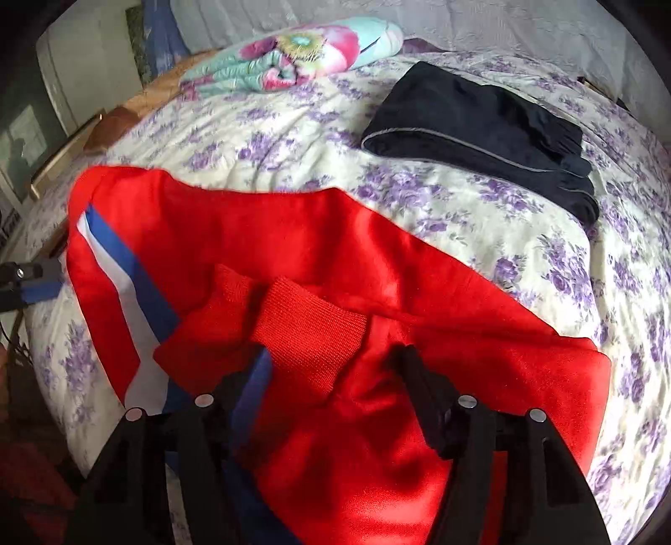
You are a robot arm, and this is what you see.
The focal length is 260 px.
camera to pixel <271, 260> longer than camera to pixel <412, 117>?
Answer:
No
Would pixel <295, 224> be more than 100 mm from the camera in this shot?
Answer:
Yes
What's the distance to pixel <273, 409> from the camera position? Answer in a sentence.
Answer:
Pixel <273, 409> sits 104 mm from the camera.
Give the depth of pixel <421, 110> relative to the camera. Answer in a sentence.
Answer:
The range from the camera to pixel <421, 110> is 193 mm.
At what distance from the camera does pixel <224, 437> appear? Answer in a sentence.
Answer:
As far as I can tell, pixel <224, 437> is 62 mm from the camera.
Range to pixel <421, 166>? Answer in a sentence.
Answer:
Measured from the camera, pixel <421, 166> is 205 mm away.
Now find how far pixel <421, 110> is from pixel <412, 117>. Answer in a sentence.
Answer:
Between pixel <412, 117> and pixel <421, 110>, the distance is 18 mm.
